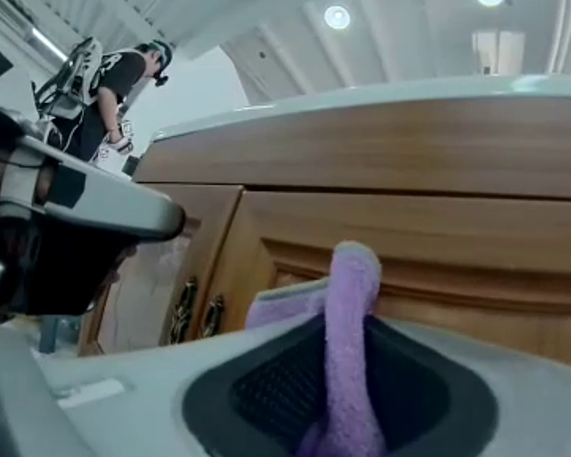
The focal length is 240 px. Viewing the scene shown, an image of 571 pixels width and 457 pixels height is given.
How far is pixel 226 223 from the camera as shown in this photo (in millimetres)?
192

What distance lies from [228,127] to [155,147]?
182 millimetres

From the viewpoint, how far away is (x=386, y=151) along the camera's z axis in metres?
0.131

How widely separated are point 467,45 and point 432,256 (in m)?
5.954

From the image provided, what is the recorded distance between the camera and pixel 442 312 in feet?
0.305

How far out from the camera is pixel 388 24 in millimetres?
3538

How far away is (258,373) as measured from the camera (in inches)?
2.84

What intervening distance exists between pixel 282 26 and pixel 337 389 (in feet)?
20.498

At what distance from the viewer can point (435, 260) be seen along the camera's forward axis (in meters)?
0.096

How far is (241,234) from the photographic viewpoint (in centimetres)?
17.9

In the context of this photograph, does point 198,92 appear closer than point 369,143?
No

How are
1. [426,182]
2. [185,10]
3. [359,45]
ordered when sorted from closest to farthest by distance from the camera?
1. [426,182]
2. [185,10]
3. [359,45]

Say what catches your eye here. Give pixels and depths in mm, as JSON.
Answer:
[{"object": "wooden sink cabinet door", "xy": [505, 266], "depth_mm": 76}]

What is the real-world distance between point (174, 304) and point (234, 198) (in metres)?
0.105

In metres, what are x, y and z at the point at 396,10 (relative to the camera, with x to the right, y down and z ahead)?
(1.937, -4.287, 3.171)

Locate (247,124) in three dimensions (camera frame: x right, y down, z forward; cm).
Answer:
(-4.1, -10.2, 22.8)

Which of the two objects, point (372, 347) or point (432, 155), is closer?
point (372, 347)

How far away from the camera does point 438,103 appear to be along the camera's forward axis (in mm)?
120
